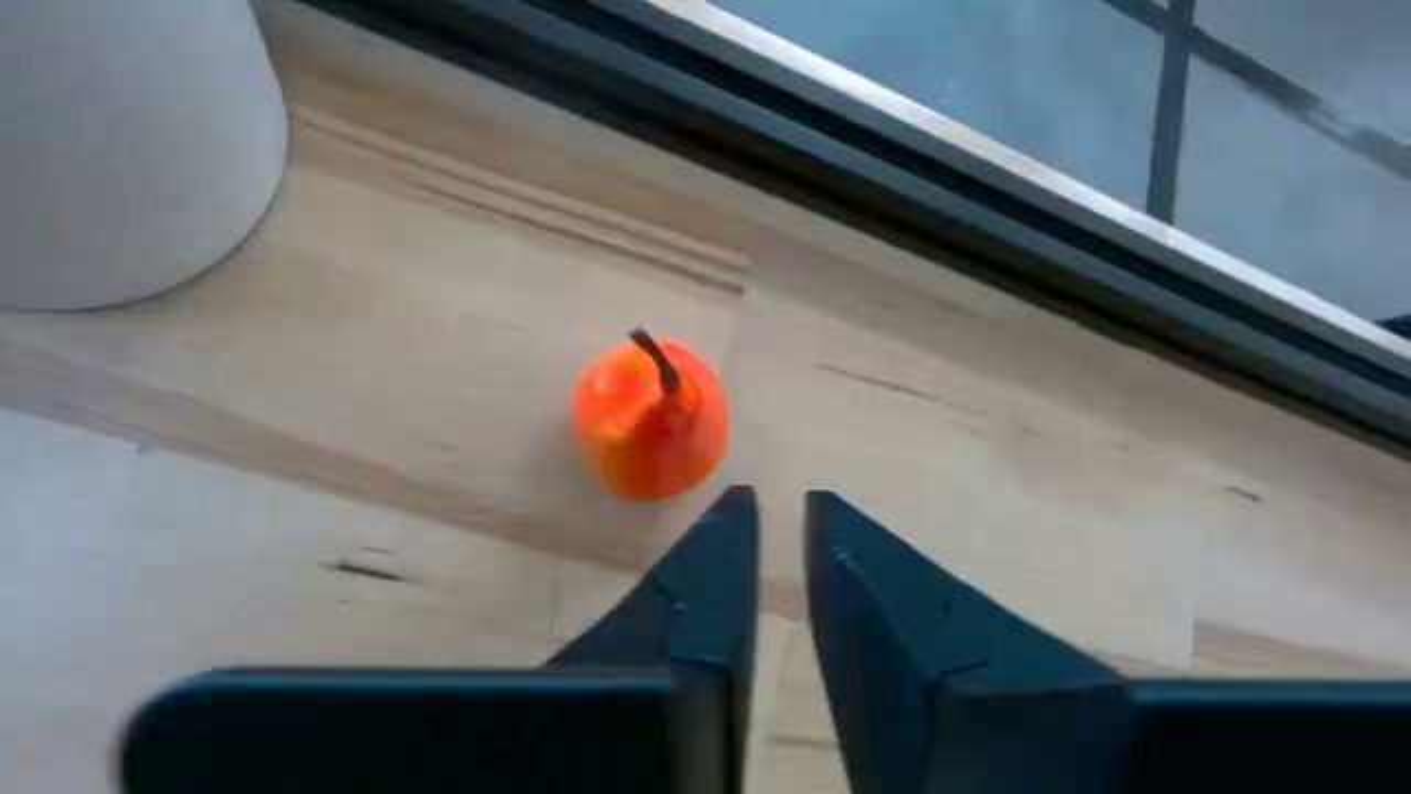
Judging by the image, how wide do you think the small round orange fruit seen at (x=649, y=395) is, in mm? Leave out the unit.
29
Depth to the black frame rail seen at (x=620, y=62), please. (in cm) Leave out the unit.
15.6
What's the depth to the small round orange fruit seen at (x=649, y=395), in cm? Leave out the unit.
12.7
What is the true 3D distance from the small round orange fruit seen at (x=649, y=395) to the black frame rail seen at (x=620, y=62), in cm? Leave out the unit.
7.9
